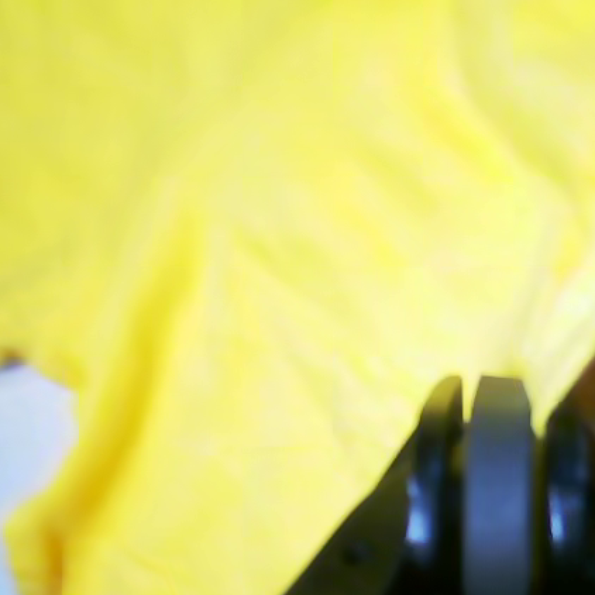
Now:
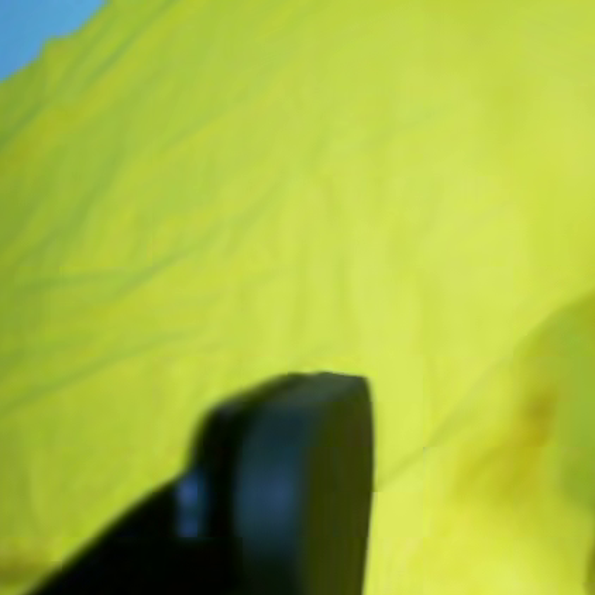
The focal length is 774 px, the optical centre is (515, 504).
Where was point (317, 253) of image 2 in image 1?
out of view
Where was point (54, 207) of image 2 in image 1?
out of view
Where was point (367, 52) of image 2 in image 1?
out of view
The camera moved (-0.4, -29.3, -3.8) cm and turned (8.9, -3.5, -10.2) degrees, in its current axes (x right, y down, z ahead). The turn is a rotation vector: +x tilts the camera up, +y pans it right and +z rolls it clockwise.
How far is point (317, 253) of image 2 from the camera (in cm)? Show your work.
In image 1: out of view, so can't triangulate
Estimated depth ≈ 30.0 cm
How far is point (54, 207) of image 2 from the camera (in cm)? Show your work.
In image 1: out of view, so can't triangulate
Estimated depth ≈ 42.0 cm
